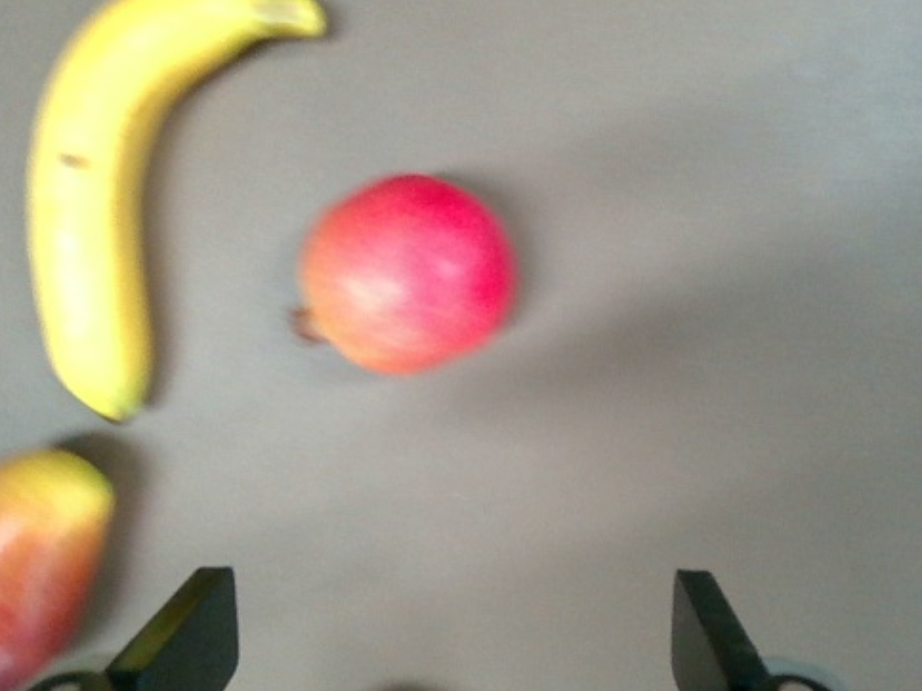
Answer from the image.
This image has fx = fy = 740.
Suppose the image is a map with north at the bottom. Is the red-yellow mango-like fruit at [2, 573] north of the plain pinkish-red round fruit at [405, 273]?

Yes

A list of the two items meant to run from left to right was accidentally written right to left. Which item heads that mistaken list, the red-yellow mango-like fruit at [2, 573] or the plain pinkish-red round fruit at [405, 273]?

The plain pinkish-red round fruit

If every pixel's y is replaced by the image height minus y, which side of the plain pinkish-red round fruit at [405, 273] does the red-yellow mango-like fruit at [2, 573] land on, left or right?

Left

